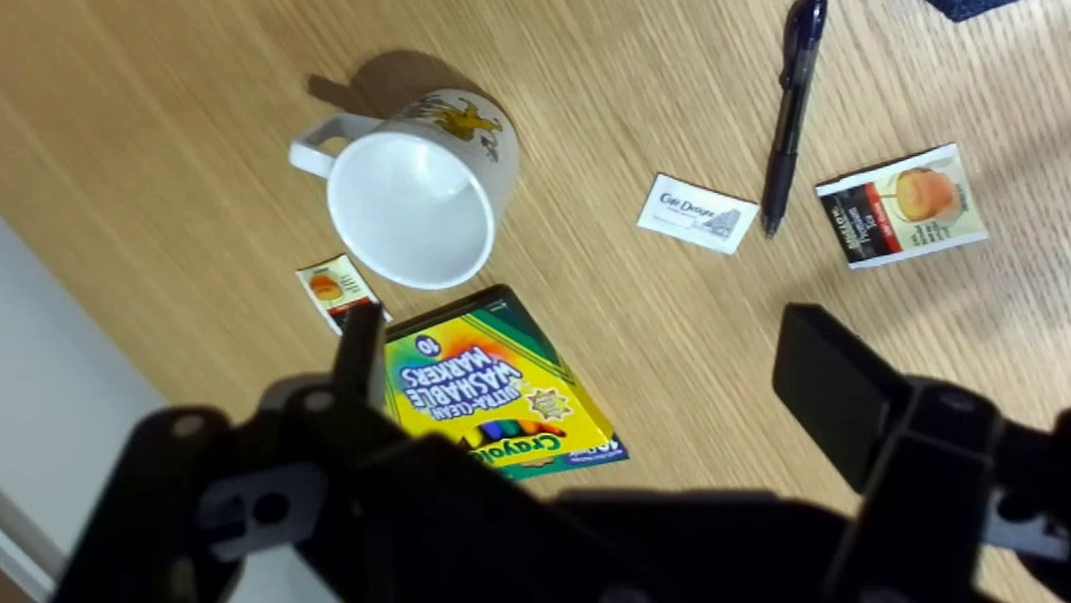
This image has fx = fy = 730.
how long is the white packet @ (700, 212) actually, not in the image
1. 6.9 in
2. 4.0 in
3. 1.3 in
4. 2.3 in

4.

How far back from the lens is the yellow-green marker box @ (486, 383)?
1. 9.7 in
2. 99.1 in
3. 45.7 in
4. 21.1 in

4.

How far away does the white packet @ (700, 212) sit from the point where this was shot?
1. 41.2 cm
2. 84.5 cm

1.

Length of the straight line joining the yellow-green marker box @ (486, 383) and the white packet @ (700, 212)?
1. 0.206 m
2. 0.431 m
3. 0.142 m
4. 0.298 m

1.

